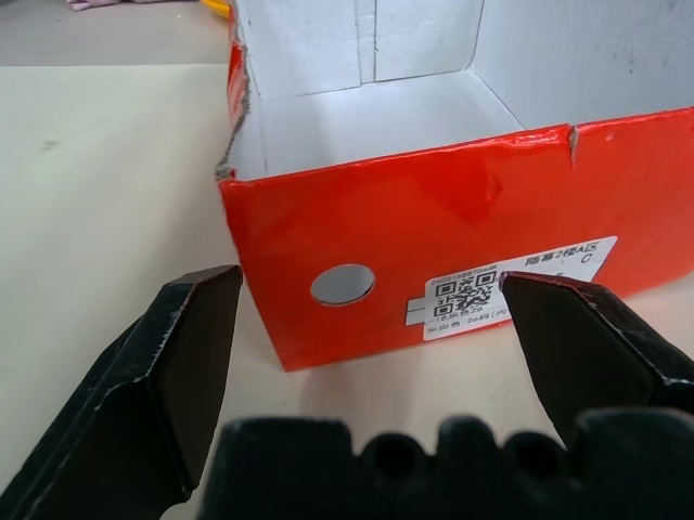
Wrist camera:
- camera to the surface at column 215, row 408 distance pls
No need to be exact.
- around 0.08 m
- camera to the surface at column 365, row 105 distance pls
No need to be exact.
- around 0.27 m
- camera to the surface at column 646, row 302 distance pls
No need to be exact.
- around 0.15 m
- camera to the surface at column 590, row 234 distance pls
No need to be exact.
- around 0.12 m
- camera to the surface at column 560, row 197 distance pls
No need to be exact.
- around 0.10 m
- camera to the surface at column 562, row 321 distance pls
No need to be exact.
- around 0.08 m
